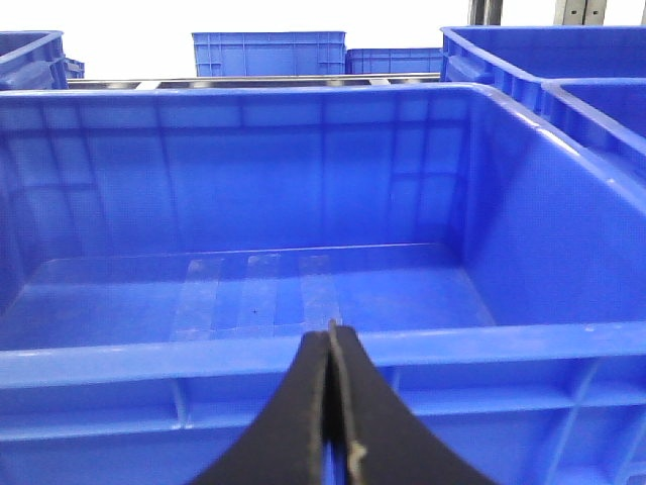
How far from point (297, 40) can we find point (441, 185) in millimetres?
1125

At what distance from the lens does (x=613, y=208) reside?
0.262 m

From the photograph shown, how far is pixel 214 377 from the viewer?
0.528 feet

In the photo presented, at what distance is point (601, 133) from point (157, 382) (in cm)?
33.0

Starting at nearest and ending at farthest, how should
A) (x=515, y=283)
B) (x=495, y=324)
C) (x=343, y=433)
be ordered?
1. (x=343, y=433)
2. (x=515, y=283)
3. (x=495, y=324)

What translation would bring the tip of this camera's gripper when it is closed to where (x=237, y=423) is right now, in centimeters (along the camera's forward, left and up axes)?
(5.0, 3.0, -3.2)

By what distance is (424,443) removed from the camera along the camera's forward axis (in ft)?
0.229

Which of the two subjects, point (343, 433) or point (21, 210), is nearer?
point (343, 433)

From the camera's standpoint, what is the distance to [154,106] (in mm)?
415

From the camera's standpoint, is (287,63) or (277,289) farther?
(287,63)

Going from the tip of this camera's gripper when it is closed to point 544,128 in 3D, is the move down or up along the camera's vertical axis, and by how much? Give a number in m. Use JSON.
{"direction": "up", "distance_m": 0.100}

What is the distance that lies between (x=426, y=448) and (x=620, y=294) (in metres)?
0.236

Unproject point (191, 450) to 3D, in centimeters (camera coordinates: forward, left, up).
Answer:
(18.0, 4.6, -7.9)

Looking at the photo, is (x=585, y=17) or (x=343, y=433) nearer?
(x=343, y=433)

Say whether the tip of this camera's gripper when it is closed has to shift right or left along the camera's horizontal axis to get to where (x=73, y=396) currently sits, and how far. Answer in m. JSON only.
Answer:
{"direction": "left", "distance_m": 0.082}

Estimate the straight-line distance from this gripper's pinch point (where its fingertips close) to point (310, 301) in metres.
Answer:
0.321

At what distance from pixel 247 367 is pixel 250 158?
1.020 feet

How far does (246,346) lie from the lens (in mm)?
161

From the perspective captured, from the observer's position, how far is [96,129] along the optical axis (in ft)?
1.384

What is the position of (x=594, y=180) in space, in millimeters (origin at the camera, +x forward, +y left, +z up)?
(278, -152, 28)

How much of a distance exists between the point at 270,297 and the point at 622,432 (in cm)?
29.5

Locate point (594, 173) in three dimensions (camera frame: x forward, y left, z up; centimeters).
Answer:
(27.8, -15.2, 3.2)

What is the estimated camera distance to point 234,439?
0.177 meters

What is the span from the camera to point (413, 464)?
6.4 cm

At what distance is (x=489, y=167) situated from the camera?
0.411 metres

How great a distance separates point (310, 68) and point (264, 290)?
3.854 ft

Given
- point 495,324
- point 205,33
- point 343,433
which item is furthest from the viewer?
point 205,33
